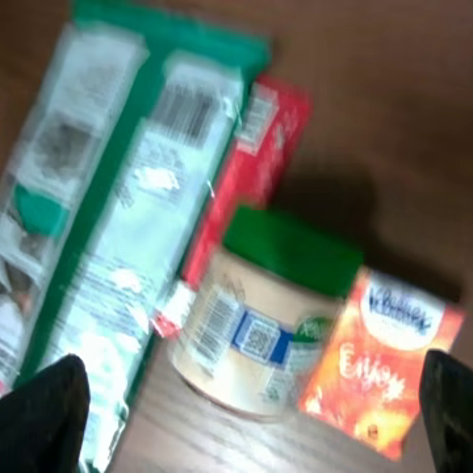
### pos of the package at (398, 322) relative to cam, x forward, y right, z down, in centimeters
(19.2, 6.9, 4.0)

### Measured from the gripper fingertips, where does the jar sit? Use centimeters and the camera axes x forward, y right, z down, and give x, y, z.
(8.1, 0.0, 1.3)

